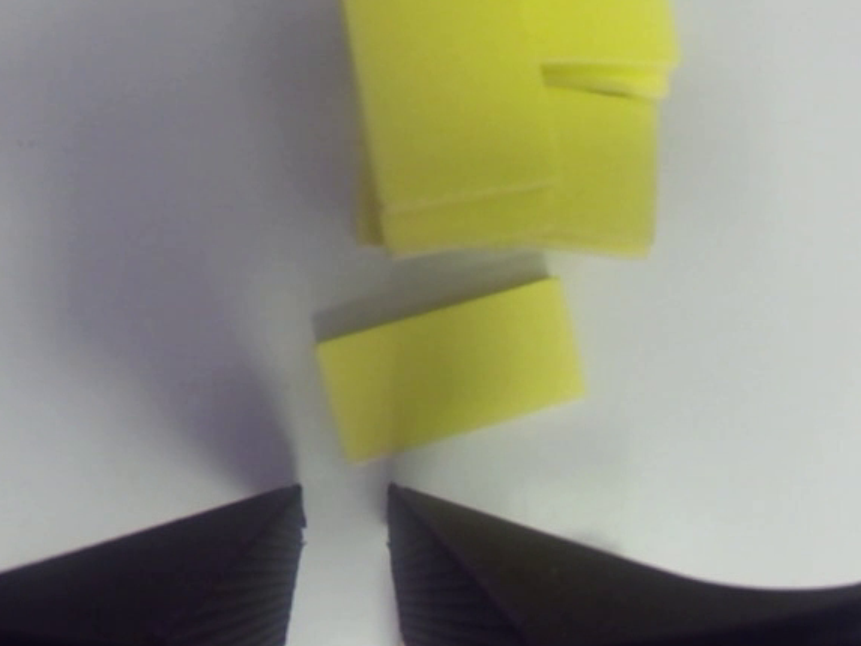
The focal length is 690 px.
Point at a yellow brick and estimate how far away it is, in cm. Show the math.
Pixel: (457, 368)
Endpoints: (331, 404), (571, 337)
Apparent size = √((571 - 331)² + (404 - 337)²) = 249 px
Real size ≈ 4.1 cm
Distance = focal length × real size / apparent size = 690 × 4.1 / 249 = 11.4 cm
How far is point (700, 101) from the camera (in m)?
0.113
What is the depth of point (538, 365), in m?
0.110
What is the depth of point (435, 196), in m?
0.073
